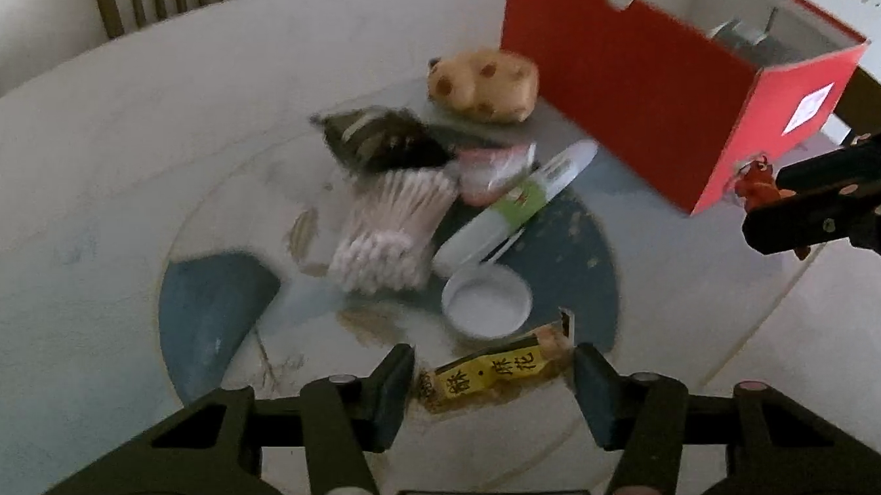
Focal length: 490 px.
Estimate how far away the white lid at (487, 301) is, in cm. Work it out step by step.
True size ≈ 4.2 cm
Opposite edges: (441, 301), (532, 301)
Apparent size = 532 − 441 = 91 px
Depth = focal length × true size / apparent size = 490 × 4.2 / 91 = 22.6 cm
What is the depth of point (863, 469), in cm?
5.3
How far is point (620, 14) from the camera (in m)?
0.275
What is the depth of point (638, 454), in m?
0.071
